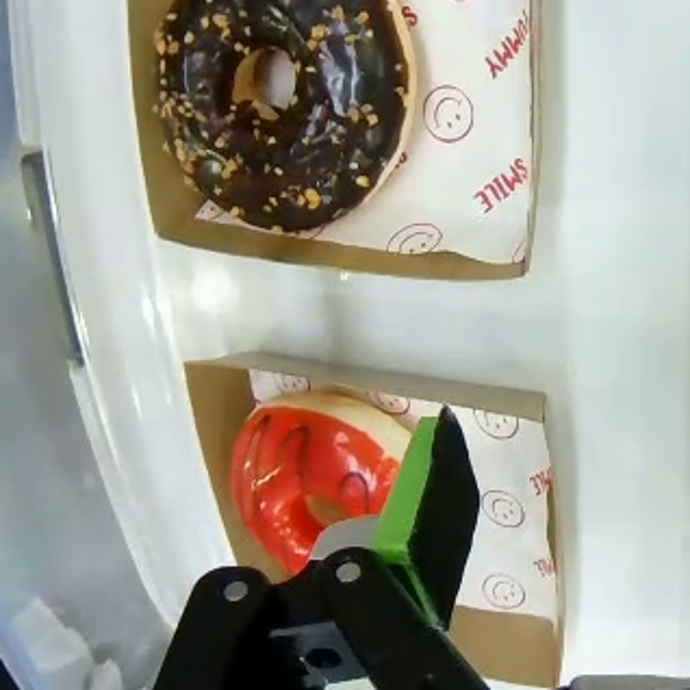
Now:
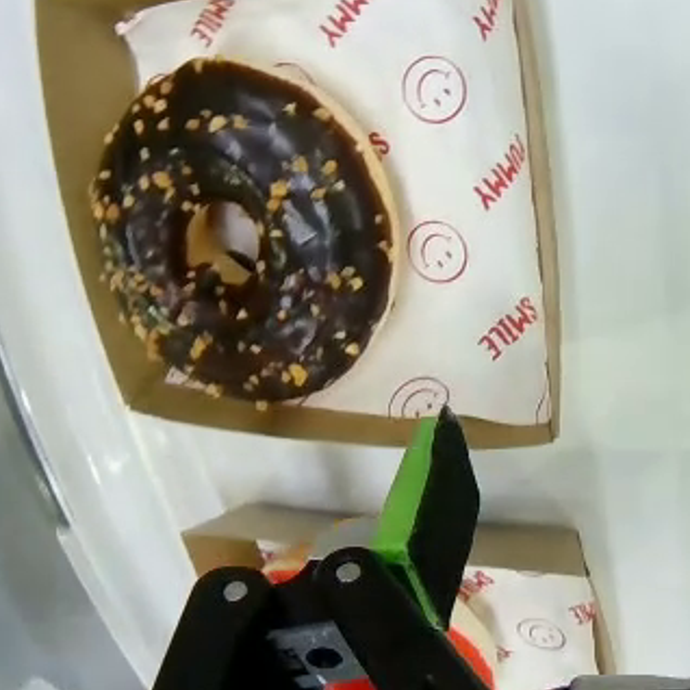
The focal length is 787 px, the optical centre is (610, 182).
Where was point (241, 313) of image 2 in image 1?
[271, 140]
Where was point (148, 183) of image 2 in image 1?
[208, 22]
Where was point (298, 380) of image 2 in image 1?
[311, 204]
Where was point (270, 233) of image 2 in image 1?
[305, 69]
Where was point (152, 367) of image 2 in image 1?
[186, 201]
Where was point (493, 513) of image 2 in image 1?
[470, 371]
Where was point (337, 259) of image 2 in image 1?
[359, 96]
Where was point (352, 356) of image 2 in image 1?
[362, 189]
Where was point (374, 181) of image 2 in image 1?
[399, 36]
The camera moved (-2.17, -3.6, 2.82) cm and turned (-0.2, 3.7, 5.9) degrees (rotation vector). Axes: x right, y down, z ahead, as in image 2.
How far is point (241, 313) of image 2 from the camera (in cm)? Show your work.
In image 1: (271, 140)
Lens distortion: too large to triangulate
Depth by eye ≈ 18.9 cm
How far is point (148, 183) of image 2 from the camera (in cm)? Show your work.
In image 1: (208, 22)
Lens distortion: too large to triangulate
Depth by eye ≈ 18.2 cm
